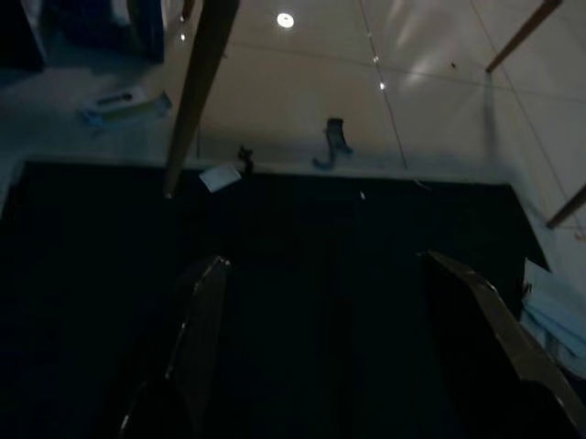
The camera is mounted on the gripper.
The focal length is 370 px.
The scrap near (218, 176) nearer to the lens than point (562, 211)? Yes or no? yes
Point (494, 69) nearer to the lens than point (354, 134)? Yes or no? no
Give the depth of point (47, 88) relative to the camera. 0.837 meters
